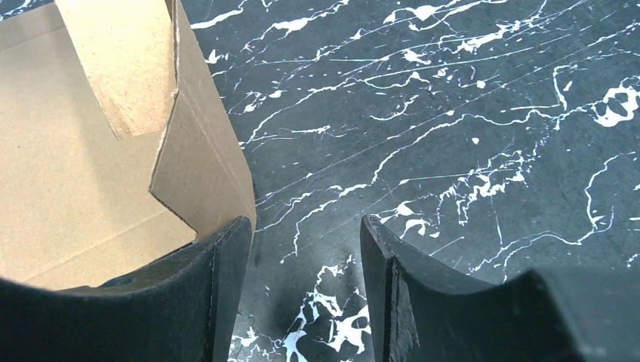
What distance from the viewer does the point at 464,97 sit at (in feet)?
0.790

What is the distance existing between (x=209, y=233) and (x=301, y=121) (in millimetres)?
125

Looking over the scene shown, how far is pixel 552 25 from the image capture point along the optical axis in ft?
0.865

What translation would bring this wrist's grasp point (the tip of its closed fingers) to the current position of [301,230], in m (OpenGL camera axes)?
(-0.004, -0.012, -0.059)

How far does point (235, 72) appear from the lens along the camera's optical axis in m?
0.251

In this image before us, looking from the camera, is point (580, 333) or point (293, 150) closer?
point (580, 333)

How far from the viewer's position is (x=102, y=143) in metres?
0.229

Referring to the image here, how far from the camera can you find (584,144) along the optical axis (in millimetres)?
226

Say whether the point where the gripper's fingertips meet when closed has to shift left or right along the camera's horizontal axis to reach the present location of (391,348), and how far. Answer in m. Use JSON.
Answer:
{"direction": "right", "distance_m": 0.027}

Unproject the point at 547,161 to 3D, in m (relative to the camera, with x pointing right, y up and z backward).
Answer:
(0.156, 0.016, -0.222)

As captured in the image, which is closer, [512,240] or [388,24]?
[512,240]

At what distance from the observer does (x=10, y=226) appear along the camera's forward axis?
210mm

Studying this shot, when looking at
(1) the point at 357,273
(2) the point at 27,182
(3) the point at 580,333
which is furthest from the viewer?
(2) the point at 27,182

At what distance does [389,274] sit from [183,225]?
6.30 inches

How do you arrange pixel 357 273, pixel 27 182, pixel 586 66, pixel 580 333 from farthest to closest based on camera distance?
pixel 586 66 > pixel 27 182 > pixel 357 273 > pixel 580 333

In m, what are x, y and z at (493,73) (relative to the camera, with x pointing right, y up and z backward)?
(0.132, 0.085, -0.248)

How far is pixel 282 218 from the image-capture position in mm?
211

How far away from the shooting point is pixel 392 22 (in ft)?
0.876

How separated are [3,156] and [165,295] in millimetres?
253

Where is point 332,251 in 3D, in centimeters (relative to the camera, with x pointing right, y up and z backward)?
(0.7, -4.2, -20.3)

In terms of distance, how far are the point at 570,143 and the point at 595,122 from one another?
1.10 inches

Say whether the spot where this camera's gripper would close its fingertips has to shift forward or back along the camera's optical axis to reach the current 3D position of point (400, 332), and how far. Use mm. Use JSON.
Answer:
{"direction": "back", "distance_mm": 71}

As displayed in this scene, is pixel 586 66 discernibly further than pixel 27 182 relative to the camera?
Yes

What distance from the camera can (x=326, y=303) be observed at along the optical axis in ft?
0.632

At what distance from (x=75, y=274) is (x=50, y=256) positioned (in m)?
0.022

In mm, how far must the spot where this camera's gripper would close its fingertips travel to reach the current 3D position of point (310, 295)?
66

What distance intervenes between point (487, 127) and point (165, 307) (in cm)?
23.4
